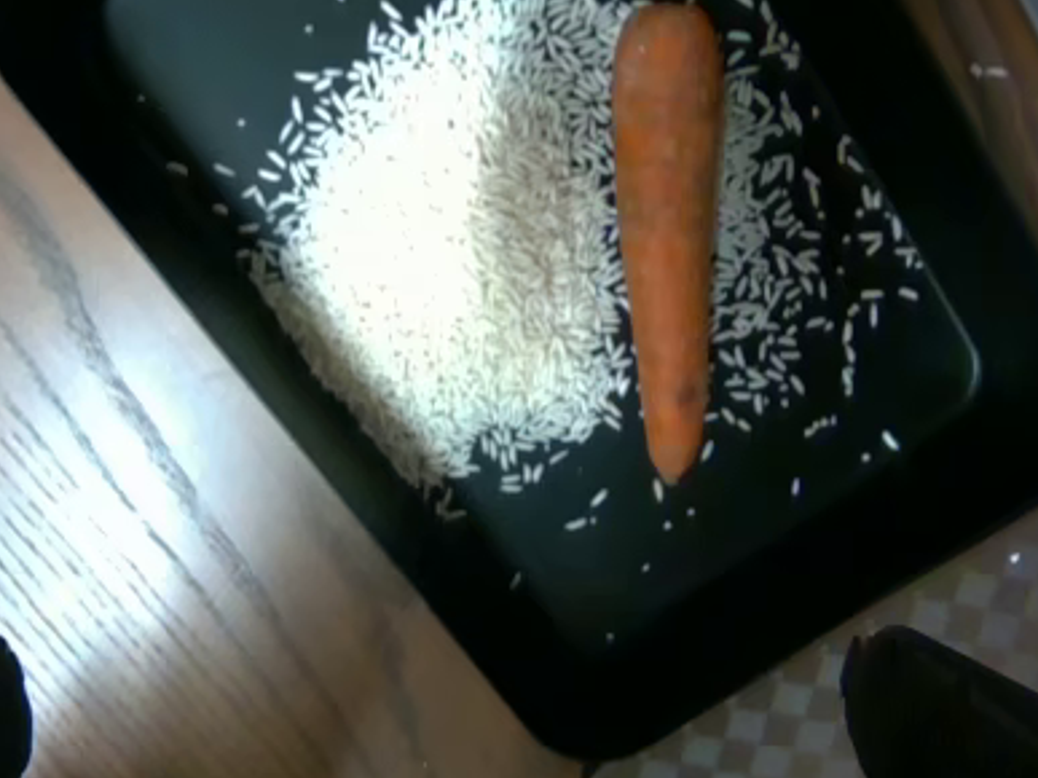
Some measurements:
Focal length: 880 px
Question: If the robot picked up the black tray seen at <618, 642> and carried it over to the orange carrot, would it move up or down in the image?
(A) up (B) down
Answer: A

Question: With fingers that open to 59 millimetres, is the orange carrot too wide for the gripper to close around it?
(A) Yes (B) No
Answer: B

